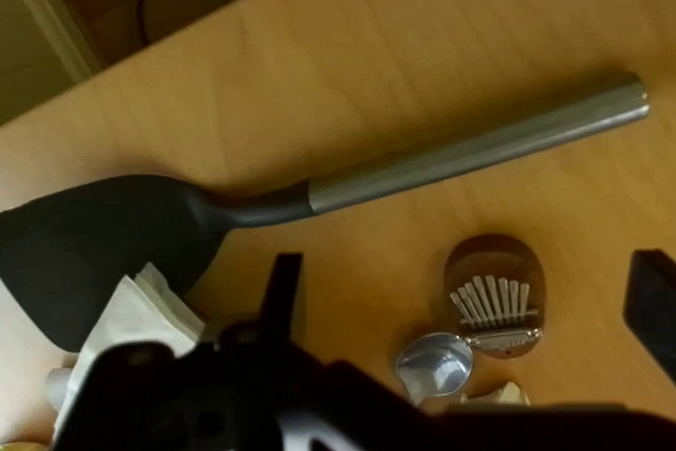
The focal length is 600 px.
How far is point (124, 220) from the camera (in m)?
0.33
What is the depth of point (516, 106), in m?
0.29
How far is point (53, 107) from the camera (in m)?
0.34
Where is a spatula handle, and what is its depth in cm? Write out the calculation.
Position in the image: (613, 108)
Edges: (309, 201), (646, 96)
Span in the image = sqrt((646 - 309)^2 + (201 - 96)^2) = 353 px
Physical span: about 15.6 cm
Distance from the camera = focal length * physical span / span in the image = 600 * 15.6 / 353 = 26.5 cm
